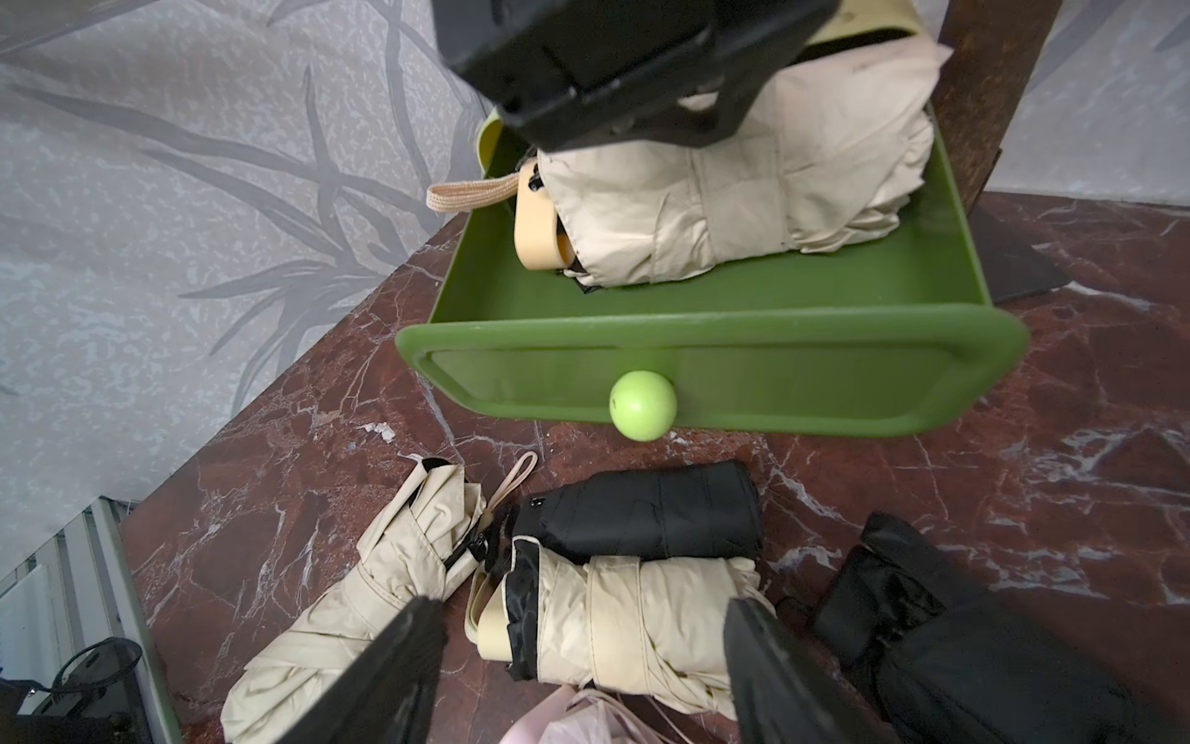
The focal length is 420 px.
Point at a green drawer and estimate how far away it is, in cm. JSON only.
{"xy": [708, 360], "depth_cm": 12.5}
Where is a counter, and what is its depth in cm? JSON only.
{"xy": [965, 451], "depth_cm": 26.7}
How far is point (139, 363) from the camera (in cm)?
48.4
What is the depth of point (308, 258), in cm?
58.3
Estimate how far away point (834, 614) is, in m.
0.208
